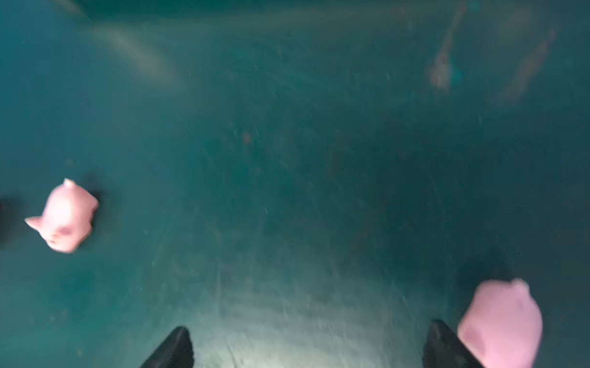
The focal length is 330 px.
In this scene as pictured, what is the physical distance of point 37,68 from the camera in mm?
309

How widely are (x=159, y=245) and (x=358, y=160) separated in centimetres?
15.2

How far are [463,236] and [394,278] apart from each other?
44 millimetres

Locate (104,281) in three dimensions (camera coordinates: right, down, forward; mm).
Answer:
(-141, 67, 248)

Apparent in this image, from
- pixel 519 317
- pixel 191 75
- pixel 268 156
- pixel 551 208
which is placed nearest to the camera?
pixel 519 317

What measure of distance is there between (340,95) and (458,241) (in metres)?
0.110

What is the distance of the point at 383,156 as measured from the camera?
0.659 ft

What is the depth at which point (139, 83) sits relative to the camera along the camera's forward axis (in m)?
0.268

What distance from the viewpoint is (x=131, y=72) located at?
27.4cm

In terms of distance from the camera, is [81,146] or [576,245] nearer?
[576,245]

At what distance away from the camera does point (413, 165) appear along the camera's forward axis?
195mm

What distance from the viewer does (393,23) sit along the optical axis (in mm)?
212

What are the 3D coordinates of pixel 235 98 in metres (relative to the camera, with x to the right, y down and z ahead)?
(-0.044, -0.060, 0.239)

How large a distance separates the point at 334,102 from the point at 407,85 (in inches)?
1.84

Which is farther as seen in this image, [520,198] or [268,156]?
[268,156]

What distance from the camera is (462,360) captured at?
8.1cm

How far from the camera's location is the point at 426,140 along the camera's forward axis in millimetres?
195

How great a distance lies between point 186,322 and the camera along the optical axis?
224 millimetres

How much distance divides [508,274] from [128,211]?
25.3 cm

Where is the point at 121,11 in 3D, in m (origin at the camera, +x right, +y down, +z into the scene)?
(-0.158, -0.148, 0.289)

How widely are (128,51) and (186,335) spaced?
0.857 feet

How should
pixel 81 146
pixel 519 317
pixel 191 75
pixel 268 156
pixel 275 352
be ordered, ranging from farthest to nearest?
1. pixel 81 146
2. pixel 191 75
3. pixel 268 156
4. pixel 275 352
5. pixel 519 317

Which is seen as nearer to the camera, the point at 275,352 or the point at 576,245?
the point at 576,245
